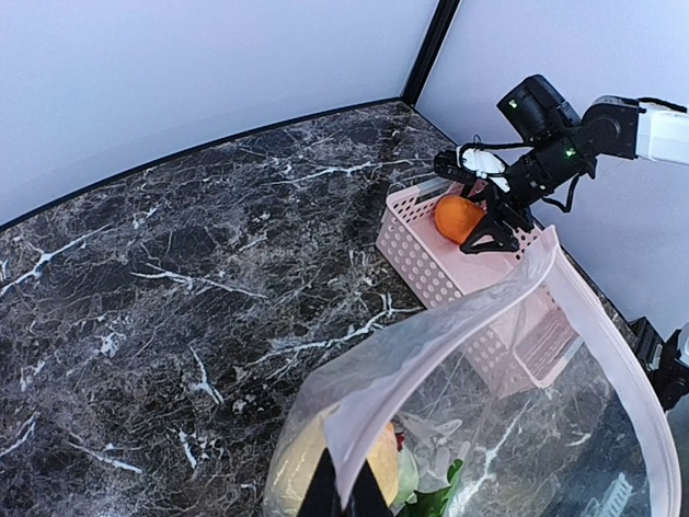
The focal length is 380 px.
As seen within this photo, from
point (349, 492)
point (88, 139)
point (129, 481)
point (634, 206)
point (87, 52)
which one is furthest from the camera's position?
point (634, 206)

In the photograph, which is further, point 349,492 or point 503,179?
point 503,179

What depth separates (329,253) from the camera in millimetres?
492

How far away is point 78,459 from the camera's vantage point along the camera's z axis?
0.881 feet

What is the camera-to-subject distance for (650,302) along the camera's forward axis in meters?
0.58

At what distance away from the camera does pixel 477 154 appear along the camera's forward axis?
0.43 metres

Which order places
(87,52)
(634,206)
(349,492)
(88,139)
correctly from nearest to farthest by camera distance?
(349,492)
(87,52)
(88,139)
(634,206)

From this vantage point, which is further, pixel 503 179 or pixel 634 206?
pixel 634 206

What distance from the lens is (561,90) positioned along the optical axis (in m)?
0.58

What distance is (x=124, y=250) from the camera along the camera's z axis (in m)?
0.42

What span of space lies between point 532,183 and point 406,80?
52.7cm

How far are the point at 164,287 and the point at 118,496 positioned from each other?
0.24 meters

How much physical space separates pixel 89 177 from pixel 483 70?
30.04 inches

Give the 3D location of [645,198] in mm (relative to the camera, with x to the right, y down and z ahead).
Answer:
(550, -109, 527)

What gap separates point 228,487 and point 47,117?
491 mm

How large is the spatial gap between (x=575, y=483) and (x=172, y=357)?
525 millimetres

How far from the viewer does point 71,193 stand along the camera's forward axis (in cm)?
46.4

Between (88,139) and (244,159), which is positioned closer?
(88,139)

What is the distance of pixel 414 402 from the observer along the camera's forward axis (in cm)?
39.9

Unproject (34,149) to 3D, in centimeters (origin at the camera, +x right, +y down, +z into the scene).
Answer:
(-41.7, -14.9, 37.1)

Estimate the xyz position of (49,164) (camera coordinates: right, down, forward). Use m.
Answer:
(-0.415, -0.134, 0.406)

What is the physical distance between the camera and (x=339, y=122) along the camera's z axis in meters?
0.68

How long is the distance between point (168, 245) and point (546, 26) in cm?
73.8
